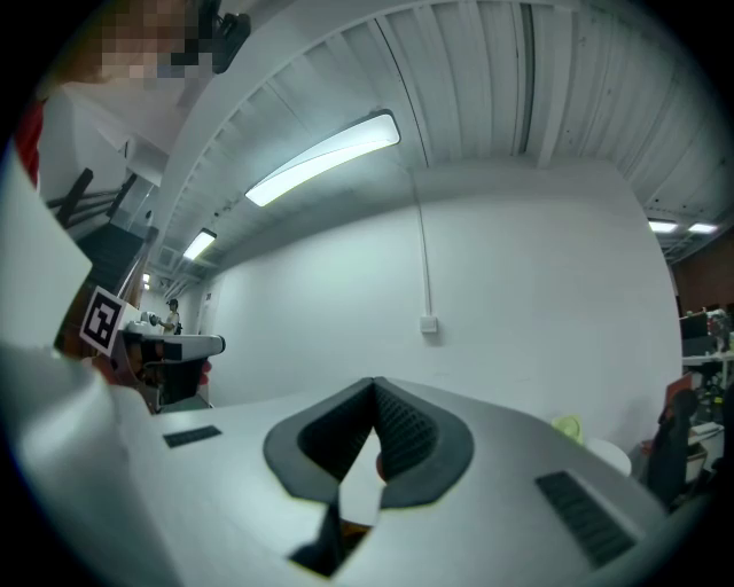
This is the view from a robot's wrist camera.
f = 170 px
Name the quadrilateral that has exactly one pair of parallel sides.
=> a trapezoid (trapezium)
For my depth test, please say which of point [216, 283] and point [505, 169] is the farther object.
=> It would be point [216, 283].
How far away from the viewer does the long strip at [321, 158] sit?
=> Estimated at 0.85 m.
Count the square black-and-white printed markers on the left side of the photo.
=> one
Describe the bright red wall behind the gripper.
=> The wall behind the gripper is white, not red.
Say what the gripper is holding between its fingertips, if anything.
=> nothing clearly visible
